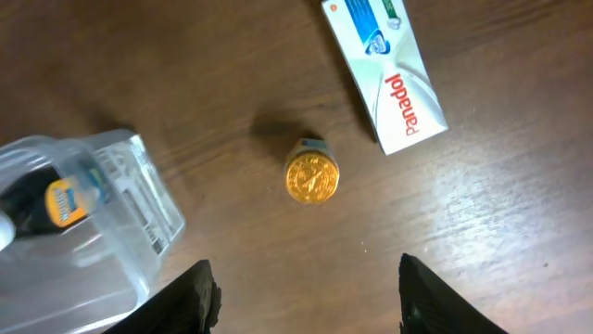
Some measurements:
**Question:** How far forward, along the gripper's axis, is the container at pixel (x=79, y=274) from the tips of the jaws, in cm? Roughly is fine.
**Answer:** Roughly 13 cm.

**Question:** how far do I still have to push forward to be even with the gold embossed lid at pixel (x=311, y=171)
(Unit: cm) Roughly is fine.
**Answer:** Roughly 13 cm.

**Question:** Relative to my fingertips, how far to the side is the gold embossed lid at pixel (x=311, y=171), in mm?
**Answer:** 12 mm right.

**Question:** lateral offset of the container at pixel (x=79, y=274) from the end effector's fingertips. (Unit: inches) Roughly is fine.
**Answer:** 8 in left.

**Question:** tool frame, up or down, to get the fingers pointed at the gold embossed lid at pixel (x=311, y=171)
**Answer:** Down.

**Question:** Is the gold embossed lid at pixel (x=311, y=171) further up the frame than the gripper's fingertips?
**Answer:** Yes.

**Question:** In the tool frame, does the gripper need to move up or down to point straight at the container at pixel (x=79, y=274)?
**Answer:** Down.

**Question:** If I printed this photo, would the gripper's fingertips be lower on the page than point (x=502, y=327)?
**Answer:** No.

